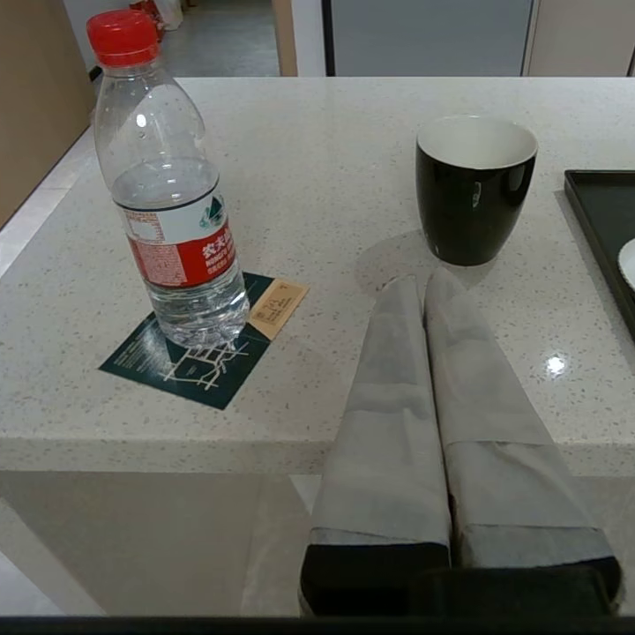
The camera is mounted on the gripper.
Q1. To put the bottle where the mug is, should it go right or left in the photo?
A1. right

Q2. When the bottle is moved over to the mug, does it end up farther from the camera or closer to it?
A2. farther

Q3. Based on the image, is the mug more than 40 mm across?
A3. yes

